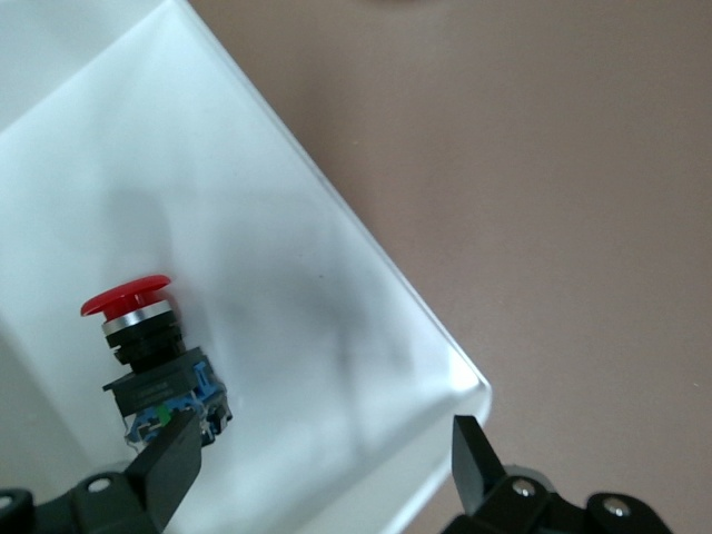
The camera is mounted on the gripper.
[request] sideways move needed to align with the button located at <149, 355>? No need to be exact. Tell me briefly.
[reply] 3 inches to the left or so.
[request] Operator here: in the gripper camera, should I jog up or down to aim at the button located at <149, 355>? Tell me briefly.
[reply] Up, toward the button located at <149, 355>.
